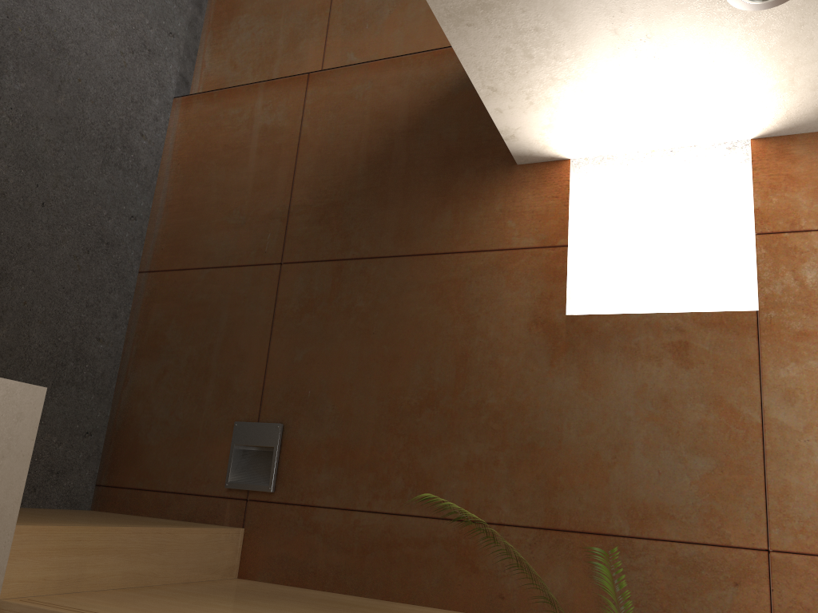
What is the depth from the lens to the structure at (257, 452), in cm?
280.9
